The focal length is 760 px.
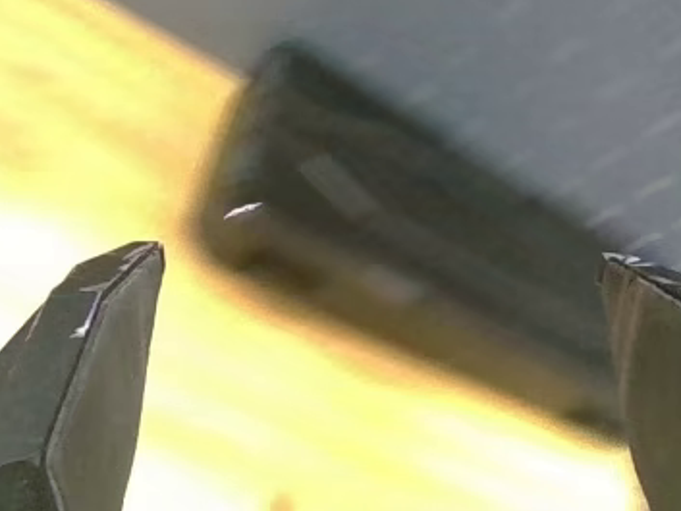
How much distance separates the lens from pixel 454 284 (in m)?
0.253

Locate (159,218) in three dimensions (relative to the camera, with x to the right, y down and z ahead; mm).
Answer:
(-58, -12, 241)

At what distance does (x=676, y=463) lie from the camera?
3.80 inches

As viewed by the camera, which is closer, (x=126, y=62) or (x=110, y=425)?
(x=110, y=425)

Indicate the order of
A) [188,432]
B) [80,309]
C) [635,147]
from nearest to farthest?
[80,309], [188,432], [635,147]

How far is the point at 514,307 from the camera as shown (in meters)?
0.264

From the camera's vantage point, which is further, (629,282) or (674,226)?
(674,226)

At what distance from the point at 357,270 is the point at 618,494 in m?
0.146

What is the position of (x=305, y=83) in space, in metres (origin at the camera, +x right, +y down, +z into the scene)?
(-0.012, -0.058, 0.258)

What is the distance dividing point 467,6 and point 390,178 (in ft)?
0.200

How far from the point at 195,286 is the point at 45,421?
158 millimetres

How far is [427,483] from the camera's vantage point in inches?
9.93

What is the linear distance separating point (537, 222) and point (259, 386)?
0.418ft

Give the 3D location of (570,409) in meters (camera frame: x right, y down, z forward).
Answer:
(0.083, 0.056, 0.281)

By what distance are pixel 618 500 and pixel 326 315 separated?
0.138m

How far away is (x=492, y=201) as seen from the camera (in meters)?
0.284

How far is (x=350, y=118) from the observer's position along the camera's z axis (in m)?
0.260

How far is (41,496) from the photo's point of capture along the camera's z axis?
0.253 ft

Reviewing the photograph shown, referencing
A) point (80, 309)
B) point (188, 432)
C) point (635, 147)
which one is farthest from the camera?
point (635, 147)

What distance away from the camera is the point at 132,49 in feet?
0.874

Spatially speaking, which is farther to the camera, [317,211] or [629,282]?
[317,211]

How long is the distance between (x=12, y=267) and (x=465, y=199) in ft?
0.502

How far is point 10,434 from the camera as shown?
0.078m
